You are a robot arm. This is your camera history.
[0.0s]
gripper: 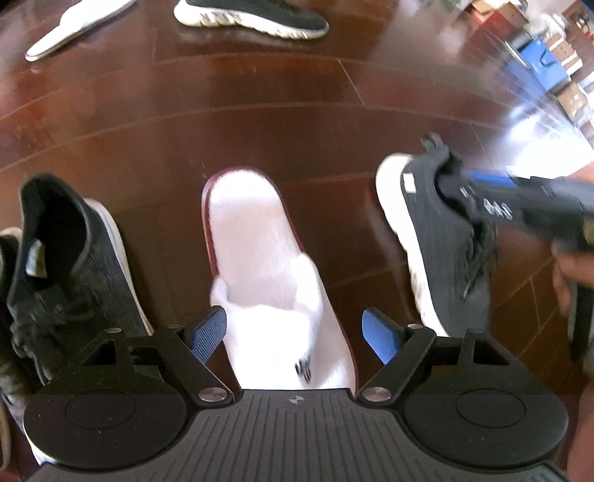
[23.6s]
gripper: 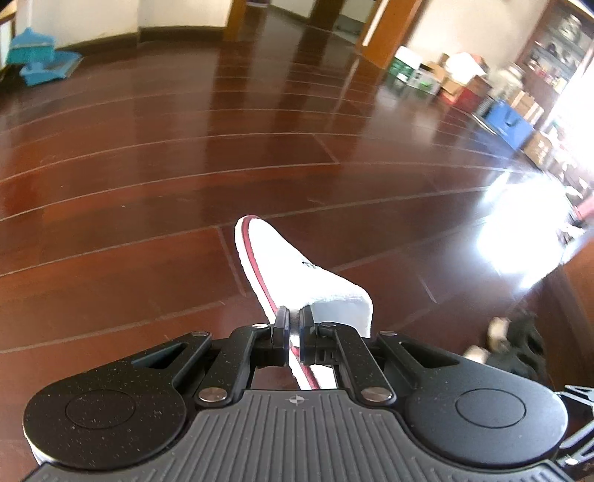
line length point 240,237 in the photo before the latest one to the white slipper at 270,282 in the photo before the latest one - 5.2 cm
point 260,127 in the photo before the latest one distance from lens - 30.9 cm
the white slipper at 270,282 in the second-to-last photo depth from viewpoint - 26.0 cm
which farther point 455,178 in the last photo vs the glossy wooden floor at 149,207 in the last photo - point 455,178 in the last photo
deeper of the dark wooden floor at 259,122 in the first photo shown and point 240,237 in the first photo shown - the dark wooden floor at 259,122 in the first photo shown
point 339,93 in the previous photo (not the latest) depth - 36.5 cm
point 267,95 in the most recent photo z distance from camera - 74.1 cm
